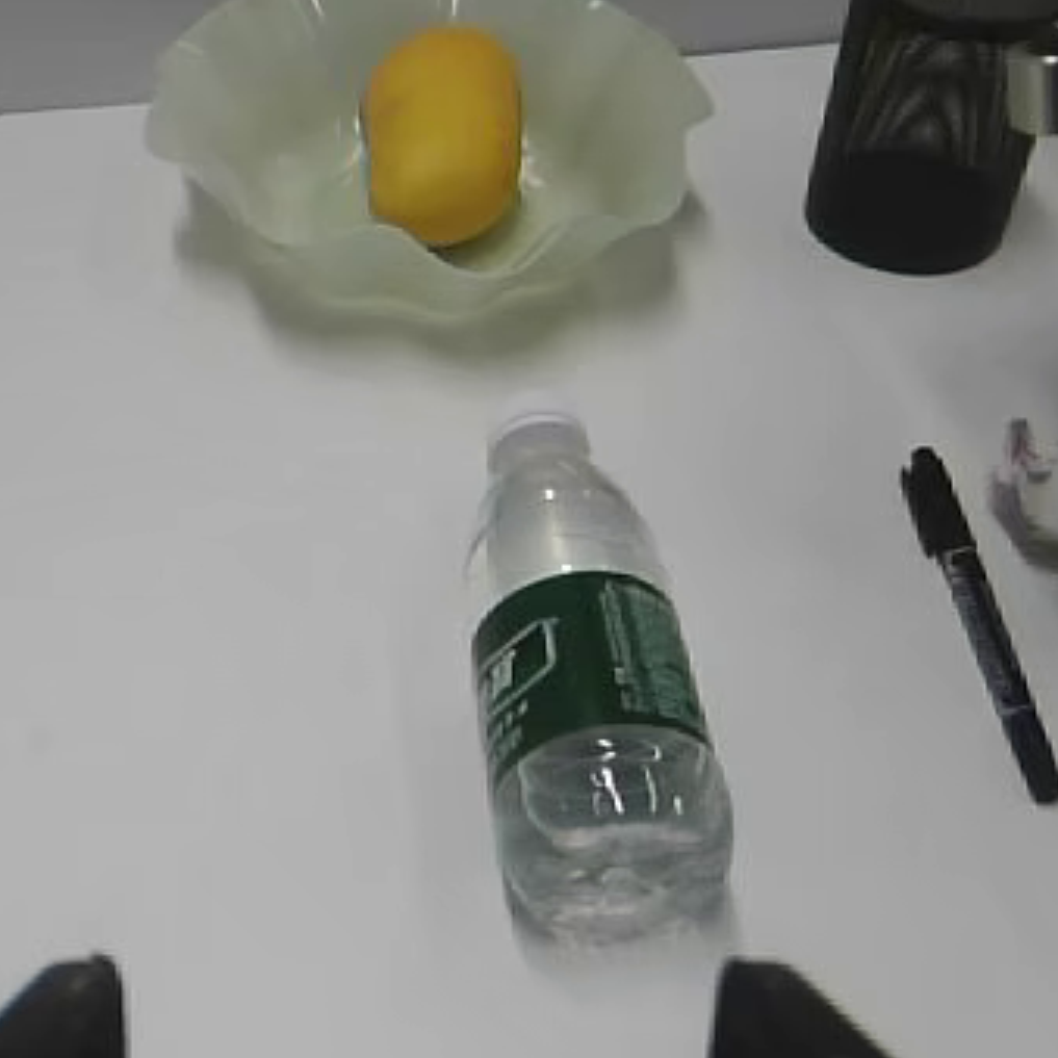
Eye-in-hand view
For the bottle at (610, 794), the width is 55 millimeters.
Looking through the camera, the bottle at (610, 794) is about 375 millimeters away.
